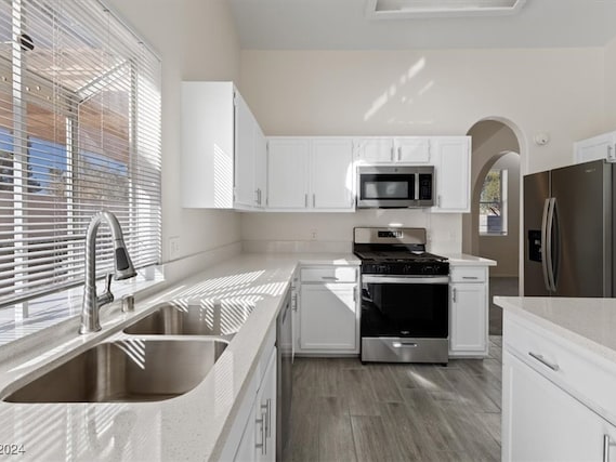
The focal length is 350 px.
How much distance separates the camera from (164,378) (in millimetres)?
1137

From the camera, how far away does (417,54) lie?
3723mm

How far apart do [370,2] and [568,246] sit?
8.34 feet

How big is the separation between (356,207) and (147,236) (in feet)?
6.83

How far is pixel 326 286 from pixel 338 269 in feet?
0.59

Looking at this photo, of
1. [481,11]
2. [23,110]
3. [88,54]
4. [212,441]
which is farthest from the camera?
[481,11]

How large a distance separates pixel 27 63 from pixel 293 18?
2839 millimetres

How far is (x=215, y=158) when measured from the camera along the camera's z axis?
2.09 m

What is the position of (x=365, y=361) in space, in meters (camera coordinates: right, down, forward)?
(0.50, 1.13, 3.07)

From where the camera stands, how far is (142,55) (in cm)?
169

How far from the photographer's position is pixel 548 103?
370cm

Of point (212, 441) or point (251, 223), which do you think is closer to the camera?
point (212, 441)

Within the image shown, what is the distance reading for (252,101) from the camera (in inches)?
150

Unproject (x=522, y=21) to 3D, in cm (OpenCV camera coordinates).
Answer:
(202, -197, 333)

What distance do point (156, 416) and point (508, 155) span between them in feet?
27.2

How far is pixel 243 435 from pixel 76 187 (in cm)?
102

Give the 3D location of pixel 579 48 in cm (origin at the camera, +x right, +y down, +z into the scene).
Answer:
(281, -189, 366)

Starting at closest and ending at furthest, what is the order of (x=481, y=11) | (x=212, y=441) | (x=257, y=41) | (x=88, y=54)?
1. (x=212, y=441)
2. (x=88, y=54)
3. (x=481, y=11)
4. (x=257, y=41)

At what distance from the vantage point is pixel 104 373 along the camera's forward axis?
1.08 meters

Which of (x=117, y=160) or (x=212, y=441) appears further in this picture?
(x=117, y=160)

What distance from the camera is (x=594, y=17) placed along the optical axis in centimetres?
331

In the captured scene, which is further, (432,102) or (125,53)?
(432,102)

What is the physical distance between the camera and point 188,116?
2.11 metres
